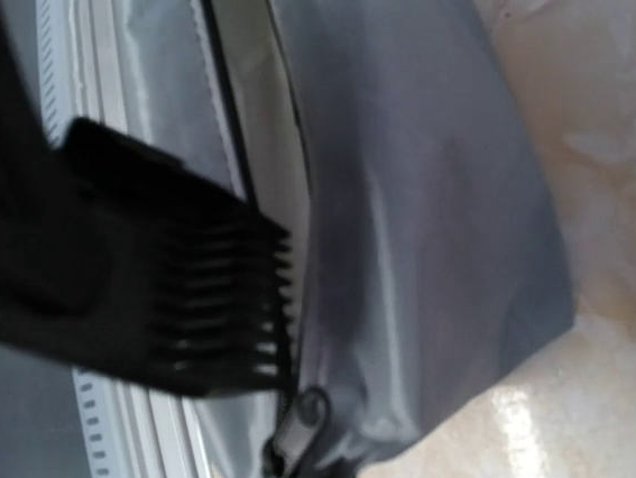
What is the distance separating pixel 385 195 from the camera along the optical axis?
0.306 ft

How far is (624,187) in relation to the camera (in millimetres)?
148

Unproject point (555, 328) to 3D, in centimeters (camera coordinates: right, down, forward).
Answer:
(6.9, 2.6, 15.9)

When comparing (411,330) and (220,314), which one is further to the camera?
(220,314)

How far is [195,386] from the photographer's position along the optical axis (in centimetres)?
9.3

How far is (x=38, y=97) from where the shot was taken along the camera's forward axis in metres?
0.412

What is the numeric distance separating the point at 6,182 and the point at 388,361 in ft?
0.217

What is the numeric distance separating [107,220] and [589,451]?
14.4 cm

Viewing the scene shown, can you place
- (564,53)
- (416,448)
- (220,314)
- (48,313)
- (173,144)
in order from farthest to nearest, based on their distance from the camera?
(416,448)
(564,53)
(173,144)
(220,314)
(48,313)

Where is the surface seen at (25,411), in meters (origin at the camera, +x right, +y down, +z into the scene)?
(-0.235, 0.139, 0.418)

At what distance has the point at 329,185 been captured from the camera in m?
0.100

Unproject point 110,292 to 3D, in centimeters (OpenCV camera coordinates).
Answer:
(-3.5, 0.9, 9.3)

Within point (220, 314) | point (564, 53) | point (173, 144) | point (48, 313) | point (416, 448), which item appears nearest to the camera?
point (48, 313)

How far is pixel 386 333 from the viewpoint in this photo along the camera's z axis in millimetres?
92

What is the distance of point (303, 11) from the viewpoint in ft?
0.343

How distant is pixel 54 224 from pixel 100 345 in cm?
2.0

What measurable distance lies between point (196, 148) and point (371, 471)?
5.37 inches

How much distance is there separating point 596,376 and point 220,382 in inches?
4.38

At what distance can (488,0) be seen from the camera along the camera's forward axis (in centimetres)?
17.5

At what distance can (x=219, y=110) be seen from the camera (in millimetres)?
139

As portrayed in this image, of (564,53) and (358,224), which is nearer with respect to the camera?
(358,224)

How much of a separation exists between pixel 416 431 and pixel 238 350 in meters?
0.037

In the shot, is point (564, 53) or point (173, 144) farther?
point (564, 53)
